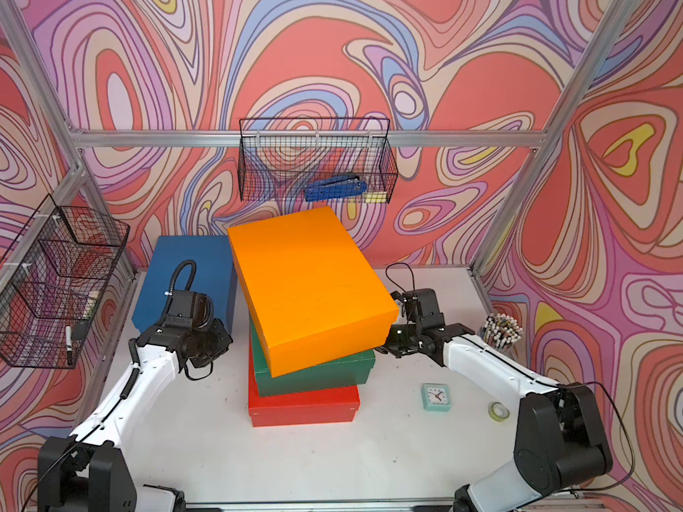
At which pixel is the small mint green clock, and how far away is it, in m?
(435, 397), 0.914 m
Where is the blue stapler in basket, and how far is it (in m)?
(337, 187), 0.830 m
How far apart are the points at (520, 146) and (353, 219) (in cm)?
46.7
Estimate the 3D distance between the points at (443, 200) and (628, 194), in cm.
41.8
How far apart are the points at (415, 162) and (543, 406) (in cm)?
74.8
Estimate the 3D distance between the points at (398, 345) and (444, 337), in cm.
14.1
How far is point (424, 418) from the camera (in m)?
0.912
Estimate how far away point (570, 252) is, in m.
0.854
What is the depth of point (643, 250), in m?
0.679
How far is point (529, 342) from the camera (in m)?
1.011
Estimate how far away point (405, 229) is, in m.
1.164
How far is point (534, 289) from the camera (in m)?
0.982
